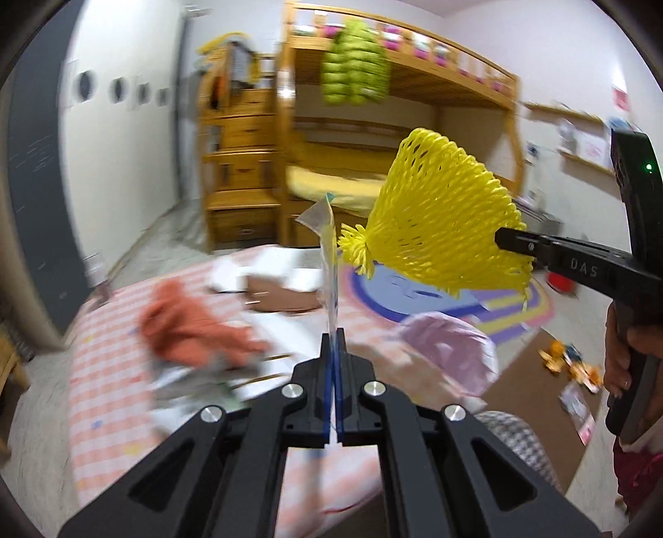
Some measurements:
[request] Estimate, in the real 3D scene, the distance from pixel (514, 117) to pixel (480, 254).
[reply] 239.2 cm
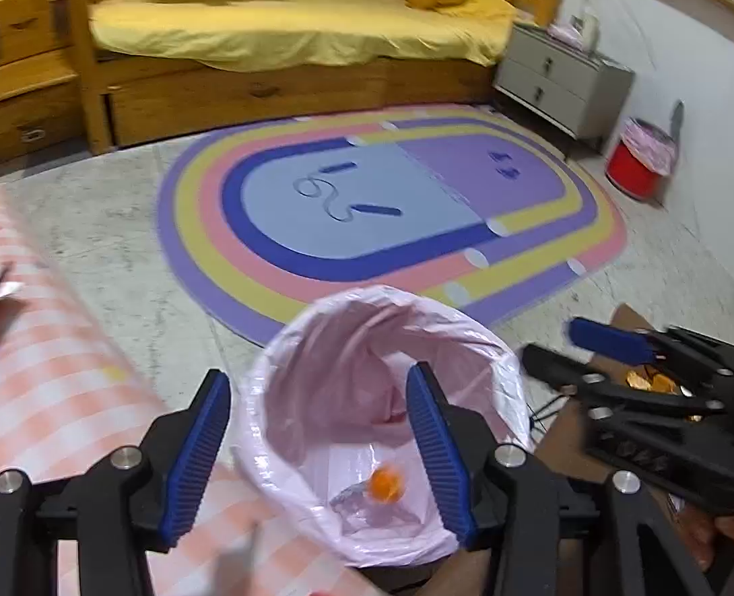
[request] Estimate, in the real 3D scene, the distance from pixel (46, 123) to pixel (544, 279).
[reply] 148.7 cm
